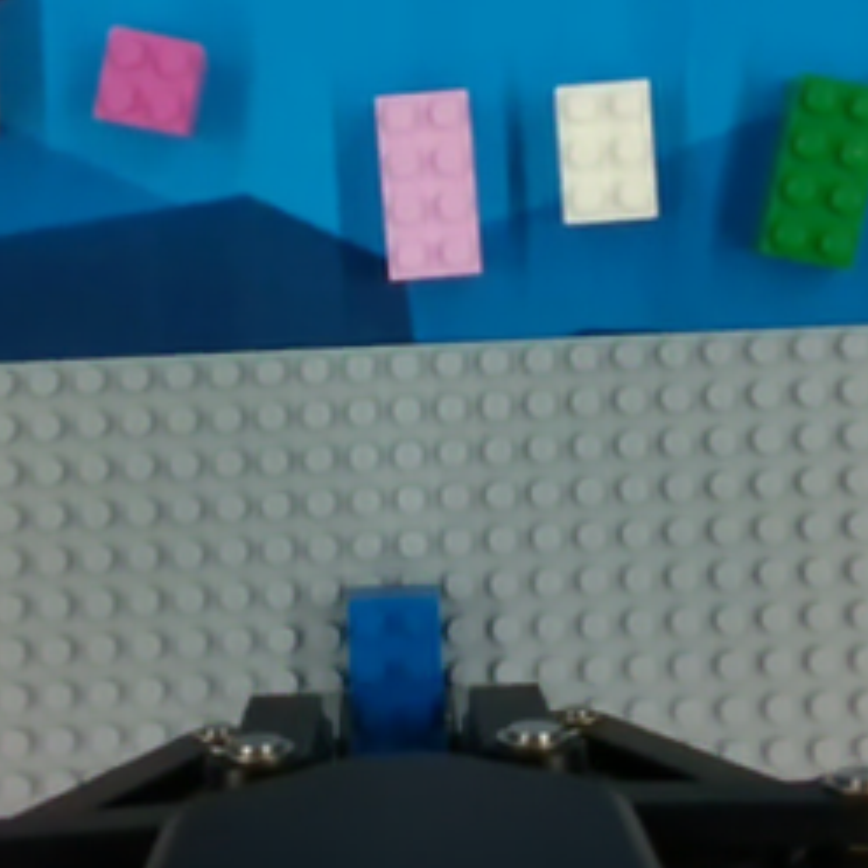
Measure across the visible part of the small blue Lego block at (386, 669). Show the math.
Real span ≈ 1.7 cm
Endpoints: (343, 671), (445, 667)
Span in pixels = sqrt((445 - 343)^2 + (671 - 667)^2) = 102 px
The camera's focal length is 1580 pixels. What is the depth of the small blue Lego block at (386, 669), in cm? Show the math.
Depth = focal length * real span / span in pixels = 1580 * 1.7 / 102 = 26.3 cm
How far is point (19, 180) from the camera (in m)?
0.284
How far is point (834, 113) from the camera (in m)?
0.275
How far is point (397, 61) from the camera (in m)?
0.283
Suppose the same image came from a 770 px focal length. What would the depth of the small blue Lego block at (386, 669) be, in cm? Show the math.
Depth = focal length * real span / span in pixels = 770 * 1.7 / 102 = 12.8 cm
